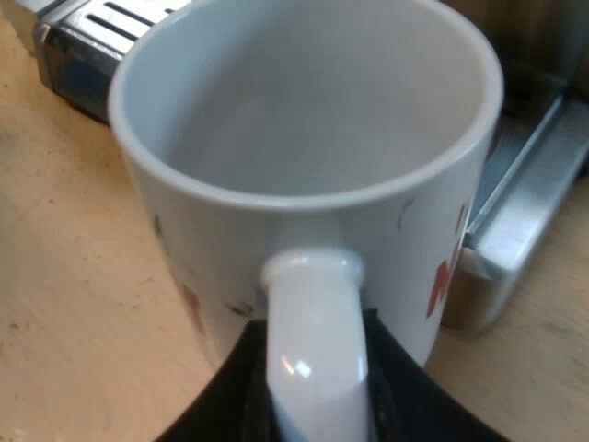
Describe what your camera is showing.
A white mug with dark and red markings stands on a light brown surface with its handle toward the dark gripper fingers, and shiny metal objects are behind it.

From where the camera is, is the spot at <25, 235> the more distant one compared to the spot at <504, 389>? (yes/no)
Yes

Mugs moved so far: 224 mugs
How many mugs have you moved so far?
224 mugs

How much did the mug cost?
Can't tell from the photo.

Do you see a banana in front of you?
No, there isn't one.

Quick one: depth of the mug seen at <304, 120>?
168 mm

